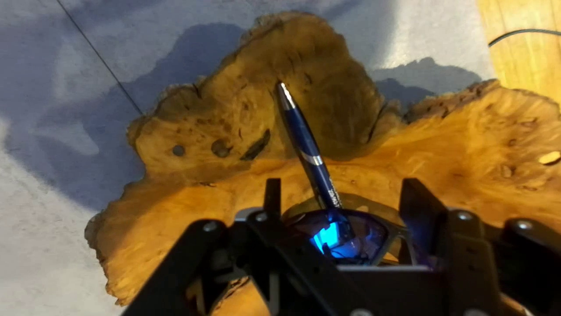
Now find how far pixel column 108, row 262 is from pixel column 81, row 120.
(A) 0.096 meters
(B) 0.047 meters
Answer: (A) 0.096 meters
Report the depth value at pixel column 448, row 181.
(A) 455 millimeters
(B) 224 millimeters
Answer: (B) 224 millimeters
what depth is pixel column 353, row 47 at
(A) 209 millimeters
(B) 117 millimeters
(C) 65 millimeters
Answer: (A) 209 millimeters
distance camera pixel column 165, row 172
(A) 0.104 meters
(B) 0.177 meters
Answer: (B) 0.177 meters
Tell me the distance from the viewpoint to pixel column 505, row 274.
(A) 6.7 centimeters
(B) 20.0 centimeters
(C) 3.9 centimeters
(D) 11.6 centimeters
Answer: (D) 11.6 centimeters
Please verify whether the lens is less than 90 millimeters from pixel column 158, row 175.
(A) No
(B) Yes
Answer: (A) No
